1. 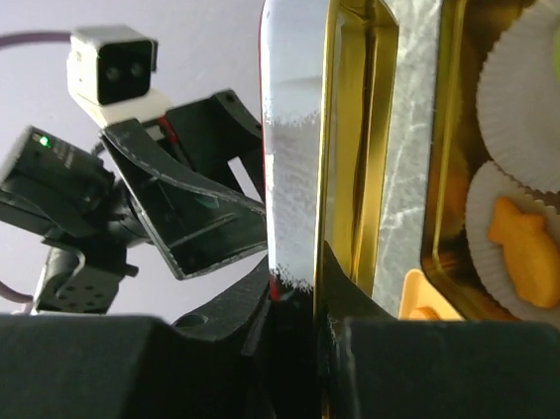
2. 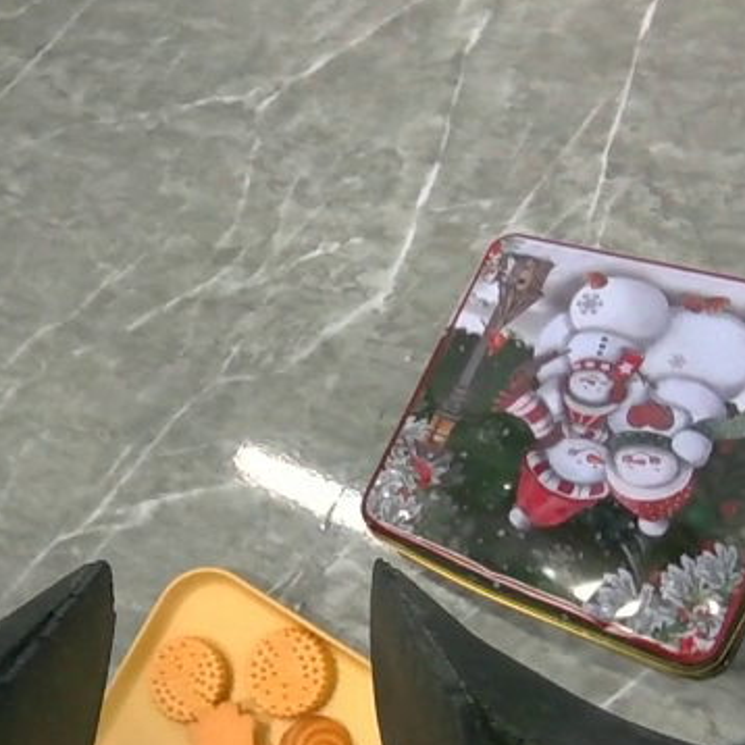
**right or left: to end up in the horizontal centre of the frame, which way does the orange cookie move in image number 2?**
right

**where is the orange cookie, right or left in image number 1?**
right

